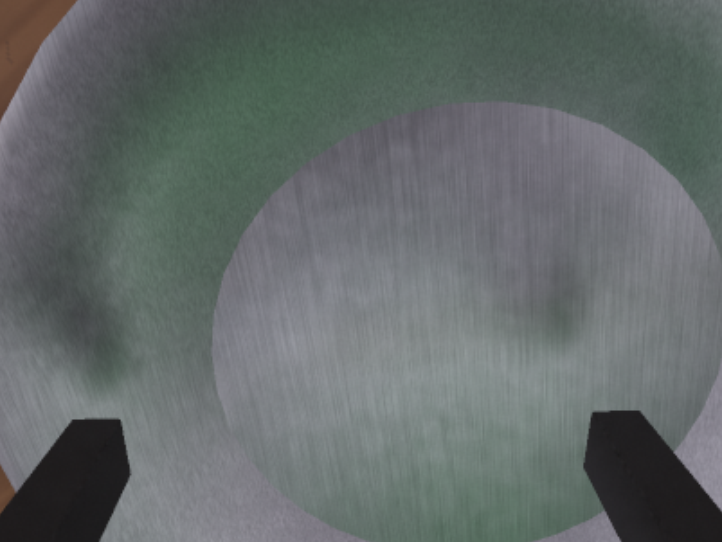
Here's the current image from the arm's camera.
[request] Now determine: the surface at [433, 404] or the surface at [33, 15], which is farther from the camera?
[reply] surface at [433, 404]
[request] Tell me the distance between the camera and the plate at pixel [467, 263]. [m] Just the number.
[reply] 0.120
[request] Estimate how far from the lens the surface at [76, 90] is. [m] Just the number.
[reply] 0.095
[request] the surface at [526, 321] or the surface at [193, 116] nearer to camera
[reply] surface at [193, 116]
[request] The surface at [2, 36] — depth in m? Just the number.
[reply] 0.109
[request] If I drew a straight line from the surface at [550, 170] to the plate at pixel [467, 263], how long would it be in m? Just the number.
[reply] 0.021
